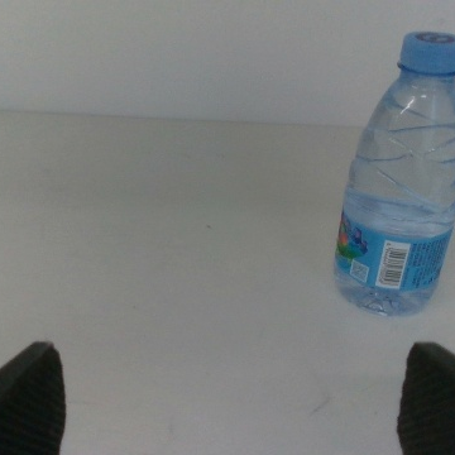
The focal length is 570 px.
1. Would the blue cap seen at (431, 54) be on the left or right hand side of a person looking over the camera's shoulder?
right
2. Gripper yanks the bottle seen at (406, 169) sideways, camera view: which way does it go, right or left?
left
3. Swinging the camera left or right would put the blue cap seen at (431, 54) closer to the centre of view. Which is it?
right
